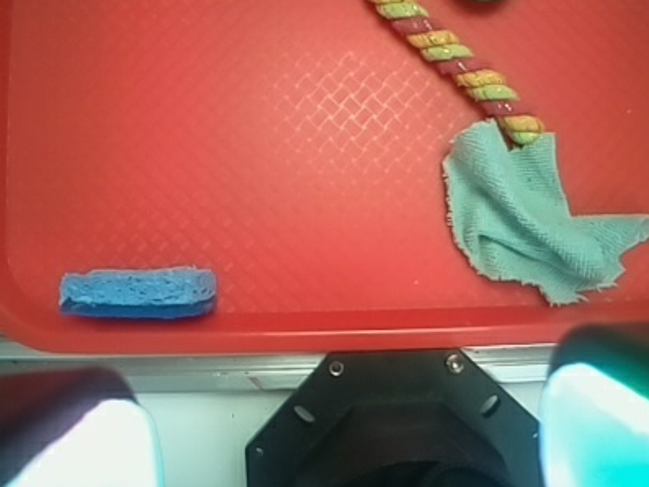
- depth to the red tray @ <5, 142>: 30 centimeters
- the point at <262, 90> z-depth: 29 centimeters
- distance camera to the point at <40, 314>: 29 centimeters
